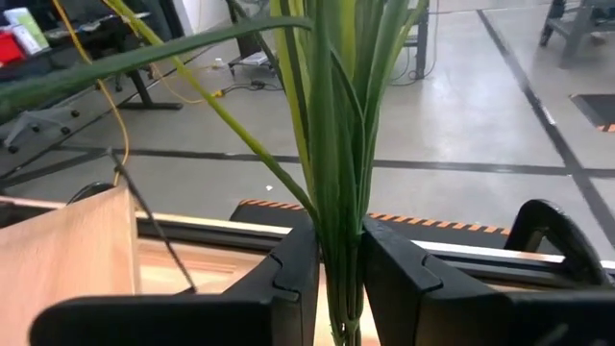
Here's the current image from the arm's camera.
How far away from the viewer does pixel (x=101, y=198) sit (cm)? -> Close to 22.6 centimetres.
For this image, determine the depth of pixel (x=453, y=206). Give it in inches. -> Close to 59.4 inches.
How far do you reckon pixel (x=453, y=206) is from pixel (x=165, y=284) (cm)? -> Estimated: 144.0 centimetres.
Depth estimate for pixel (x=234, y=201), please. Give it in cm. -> The camera is 170.7 centimetres from pixel (x=234, y=201).
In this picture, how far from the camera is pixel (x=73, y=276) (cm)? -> Approximately 17.3 centimetres.
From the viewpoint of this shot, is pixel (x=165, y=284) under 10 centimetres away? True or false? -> False
